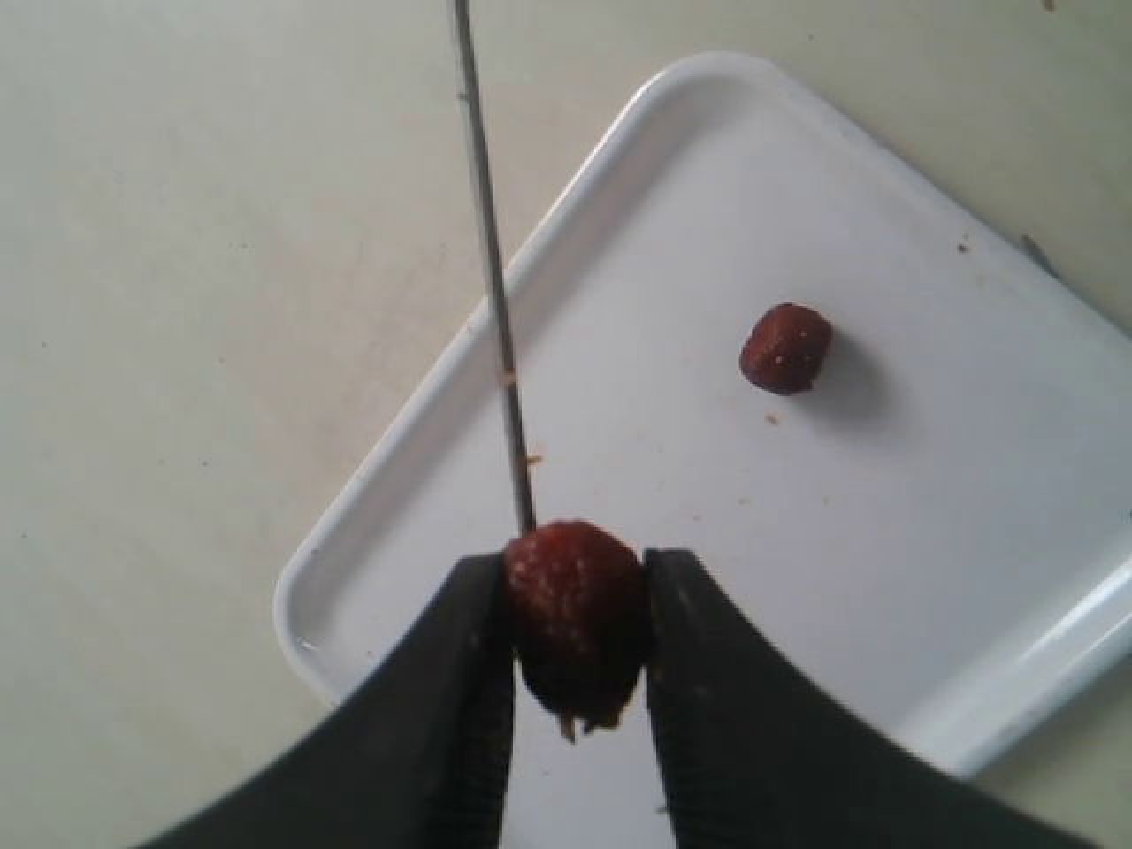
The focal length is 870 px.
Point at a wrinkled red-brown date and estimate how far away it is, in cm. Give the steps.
Position in the image: (575, 582)
Edges: (568, 522), (597, 725)
Apparent size = sqrt((597 - 568)^2 + (725 - 522)^2) = 205 px
Real size ≈ 2.6 cm
Depth = focal length * real size / apparent size = 870 * 2.6 / 205 = 11.0 cm
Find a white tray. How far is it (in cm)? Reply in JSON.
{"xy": [922, 531], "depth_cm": 24.5}
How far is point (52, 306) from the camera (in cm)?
35.1
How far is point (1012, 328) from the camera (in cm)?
23.0
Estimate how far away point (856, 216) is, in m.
0.239
